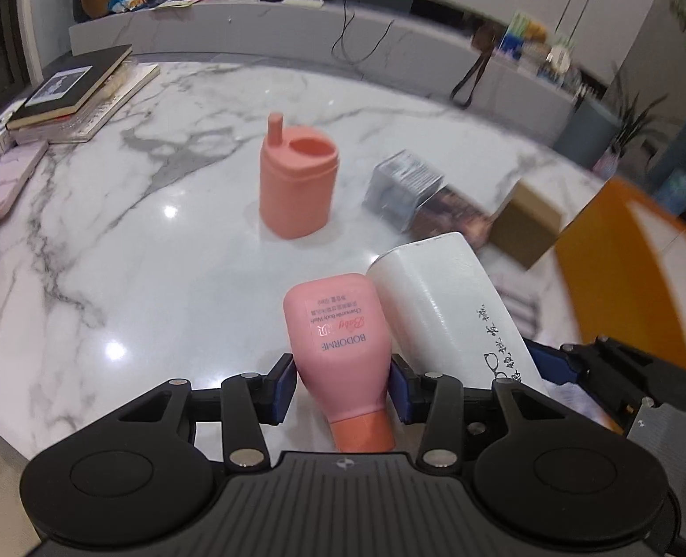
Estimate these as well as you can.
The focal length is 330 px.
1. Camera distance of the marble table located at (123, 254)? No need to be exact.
It's 212 millimeters away.
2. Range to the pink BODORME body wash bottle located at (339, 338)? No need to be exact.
The camera is 124 millimeters from the pink BODORME body wash bottle located at (339, 338).
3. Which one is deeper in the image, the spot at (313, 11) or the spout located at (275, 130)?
The spot at (313, 11) is the farther one.
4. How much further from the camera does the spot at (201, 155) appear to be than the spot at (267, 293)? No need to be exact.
Close to 59 millimeters.
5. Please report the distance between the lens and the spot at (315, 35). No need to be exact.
Its depth is about 1290 millimeters.
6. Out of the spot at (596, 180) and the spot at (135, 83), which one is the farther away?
That would be the spot at (596, 180).
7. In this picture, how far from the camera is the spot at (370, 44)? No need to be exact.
Around 1299 millimeters.
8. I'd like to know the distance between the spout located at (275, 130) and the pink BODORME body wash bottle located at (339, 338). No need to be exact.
Just about 149 millimeters.
